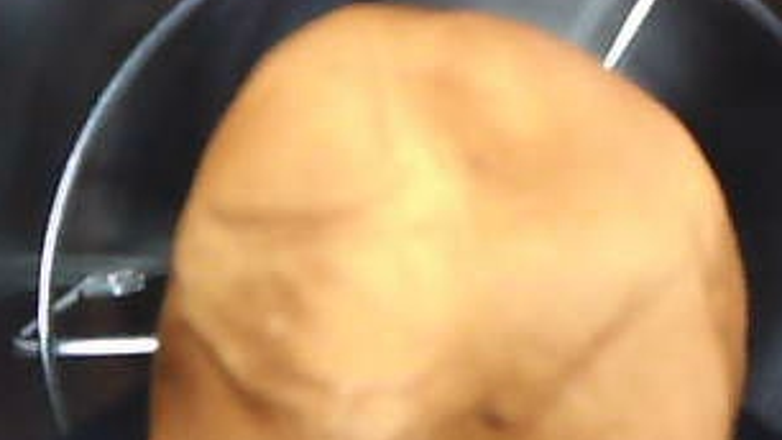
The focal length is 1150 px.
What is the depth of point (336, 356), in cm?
8.4
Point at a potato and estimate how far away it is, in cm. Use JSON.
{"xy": [453, 364], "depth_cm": 8.4}
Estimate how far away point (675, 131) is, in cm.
9.6
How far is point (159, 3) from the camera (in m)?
0.155
